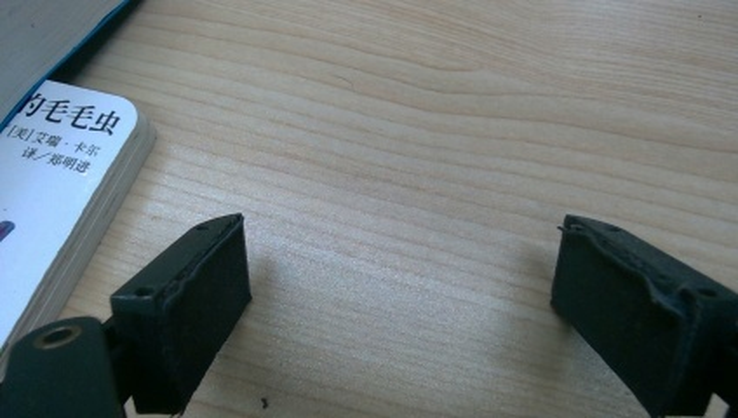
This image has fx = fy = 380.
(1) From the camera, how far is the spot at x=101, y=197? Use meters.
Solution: about 0.102 m
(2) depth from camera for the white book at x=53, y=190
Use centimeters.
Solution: about 9.9 cm
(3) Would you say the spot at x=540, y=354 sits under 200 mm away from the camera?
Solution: yep
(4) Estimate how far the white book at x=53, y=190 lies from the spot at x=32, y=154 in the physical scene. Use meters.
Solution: about 0.014 m
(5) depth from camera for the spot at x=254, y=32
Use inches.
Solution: about 5.4 in
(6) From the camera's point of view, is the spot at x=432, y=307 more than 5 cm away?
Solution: yep
